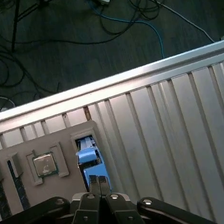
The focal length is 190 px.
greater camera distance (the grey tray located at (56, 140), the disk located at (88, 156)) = grey tray
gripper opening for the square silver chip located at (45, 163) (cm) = 3.4
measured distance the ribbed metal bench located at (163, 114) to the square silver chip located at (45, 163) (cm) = 22.5
